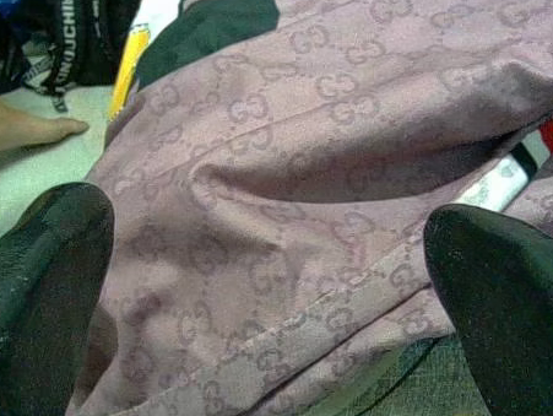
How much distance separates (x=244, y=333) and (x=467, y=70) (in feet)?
0.365

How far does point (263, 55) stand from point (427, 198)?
0.294 feet

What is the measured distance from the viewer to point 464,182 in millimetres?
174

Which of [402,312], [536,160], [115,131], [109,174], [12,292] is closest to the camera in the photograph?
[12,292]

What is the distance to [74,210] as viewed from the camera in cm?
8.3

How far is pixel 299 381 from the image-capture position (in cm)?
15.8

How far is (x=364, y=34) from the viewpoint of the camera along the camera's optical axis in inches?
8.05

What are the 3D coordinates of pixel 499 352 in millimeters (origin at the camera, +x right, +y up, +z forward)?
(35, -23, 82)

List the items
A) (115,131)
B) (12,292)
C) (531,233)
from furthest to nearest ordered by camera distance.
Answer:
(115,131), (531,233), (12,292)

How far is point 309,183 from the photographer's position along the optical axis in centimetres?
17.0

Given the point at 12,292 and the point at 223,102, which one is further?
the point at 223,102

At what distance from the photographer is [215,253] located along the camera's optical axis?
16.9cm

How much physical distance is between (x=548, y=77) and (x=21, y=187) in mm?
908

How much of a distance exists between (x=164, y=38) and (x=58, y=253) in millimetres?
259

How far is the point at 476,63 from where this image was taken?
0.545 feet

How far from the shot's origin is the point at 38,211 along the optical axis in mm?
79

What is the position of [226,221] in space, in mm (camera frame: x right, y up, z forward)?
(-17, -4, 166)

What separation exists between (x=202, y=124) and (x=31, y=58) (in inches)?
45.62

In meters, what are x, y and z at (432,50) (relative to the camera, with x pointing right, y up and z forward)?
(0.057, 0.059, 0.189)

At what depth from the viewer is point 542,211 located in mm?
174

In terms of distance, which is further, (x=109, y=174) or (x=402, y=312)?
(x=109, y=174)

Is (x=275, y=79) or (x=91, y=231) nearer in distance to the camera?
(x=91, y=231)

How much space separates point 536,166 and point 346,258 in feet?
0.259
